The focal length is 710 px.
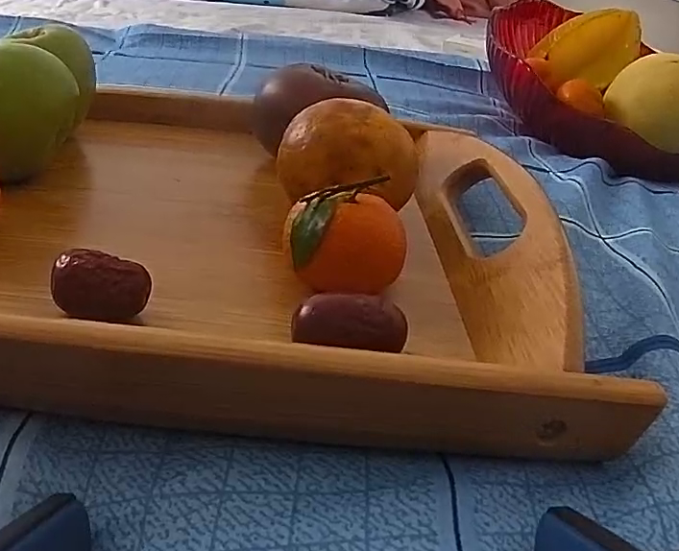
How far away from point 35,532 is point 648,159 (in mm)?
477

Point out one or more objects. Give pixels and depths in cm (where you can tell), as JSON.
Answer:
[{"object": "pale yellow round fruit", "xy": [669, 100], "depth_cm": 46.0}, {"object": "red glass bowl", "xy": [525, 59]}, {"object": "yellow starfruit", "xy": [597, 50], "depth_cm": 52.9}]

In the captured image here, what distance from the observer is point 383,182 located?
0.259 m

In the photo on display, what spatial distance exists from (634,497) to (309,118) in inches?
6.91

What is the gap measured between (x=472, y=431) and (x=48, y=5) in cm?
97.9

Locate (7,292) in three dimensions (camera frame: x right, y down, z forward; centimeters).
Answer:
(-10.3, 0.4, 20.7)

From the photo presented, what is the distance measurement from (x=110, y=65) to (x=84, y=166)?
0.817 ft

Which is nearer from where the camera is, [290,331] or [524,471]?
[524,471]

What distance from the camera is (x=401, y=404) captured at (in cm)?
17.0

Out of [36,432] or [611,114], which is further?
[611,114]

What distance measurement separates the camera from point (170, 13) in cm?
89.8

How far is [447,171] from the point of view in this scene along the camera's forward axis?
0.331 meters

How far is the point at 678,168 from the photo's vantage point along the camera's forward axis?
1.580ft

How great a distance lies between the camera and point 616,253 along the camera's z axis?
31.2 cm

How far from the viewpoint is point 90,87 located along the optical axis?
333 millimetres

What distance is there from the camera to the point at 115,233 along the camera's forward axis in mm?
254

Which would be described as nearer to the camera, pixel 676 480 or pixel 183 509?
pixel 183 509

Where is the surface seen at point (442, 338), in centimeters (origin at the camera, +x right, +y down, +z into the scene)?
(3.2, 1.9, 22.1)
